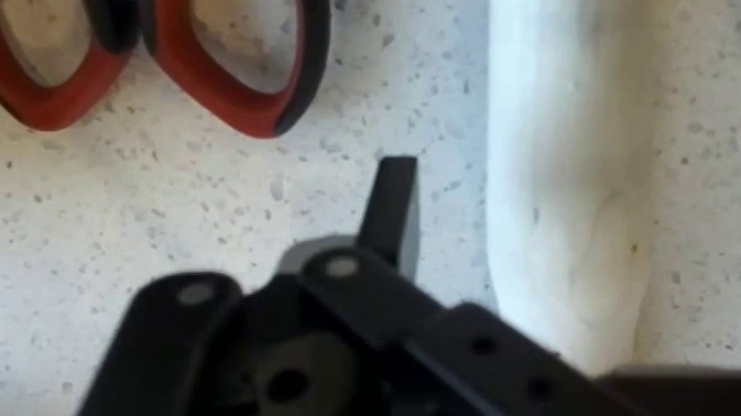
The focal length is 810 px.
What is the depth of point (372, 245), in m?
0.123
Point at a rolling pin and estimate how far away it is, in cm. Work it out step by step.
Location: (569, 216)
Endpoints: (490, 33), (651, 34)
Size in pixels = √((651 − 490)² + (34 − 33)²) = 161 px
Actual size ≈ 3.3 cm
Depth = focal length × actual size / size in pixels = 810 × 3.3 / 161 = 16.6 cm
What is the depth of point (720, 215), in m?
0.213
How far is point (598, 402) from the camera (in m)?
0.080
